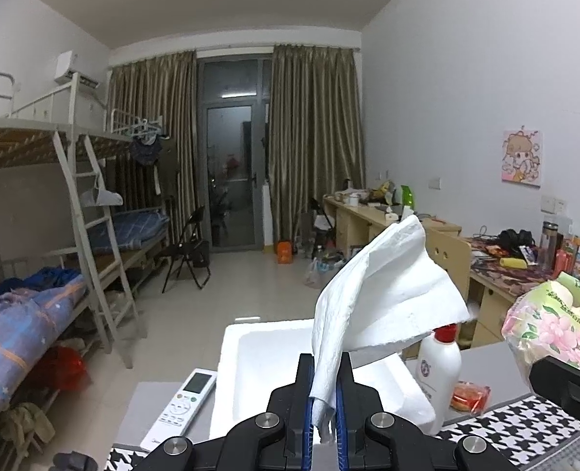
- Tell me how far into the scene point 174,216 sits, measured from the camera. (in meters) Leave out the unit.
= 3.58
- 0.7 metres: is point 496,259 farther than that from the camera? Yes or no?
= yes
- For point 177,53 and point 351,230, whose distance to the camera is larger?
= point 177,53
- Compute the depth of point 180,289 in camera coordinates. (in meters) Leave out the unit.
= 2.78
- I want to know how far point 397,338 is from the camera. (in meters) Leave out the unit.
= 0.12
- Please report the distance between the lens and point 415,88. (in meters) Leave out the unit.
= 2.29
